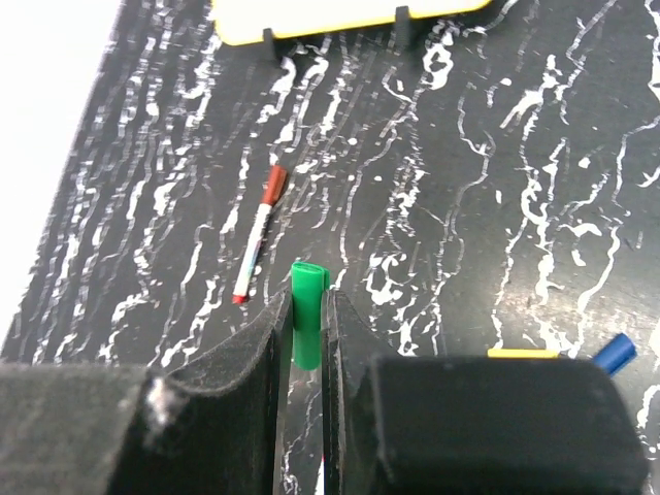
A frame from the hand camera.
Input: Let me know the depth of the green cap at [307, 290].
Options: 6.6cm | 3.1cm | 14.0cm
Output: 14.0cm
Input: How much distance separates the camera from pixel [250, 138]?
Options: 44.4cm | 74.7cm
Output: 44.4cm
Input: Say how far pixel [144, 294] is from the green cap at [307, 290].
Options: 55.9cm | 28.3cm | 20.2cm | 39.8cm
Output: 39.8cm
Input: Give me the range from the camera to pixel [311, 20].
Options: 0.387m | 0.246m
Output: 0.387m
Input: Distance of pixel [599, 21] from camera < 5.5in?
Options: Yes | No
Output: No
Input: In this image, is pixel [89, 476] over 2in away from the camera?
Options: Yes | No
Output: No
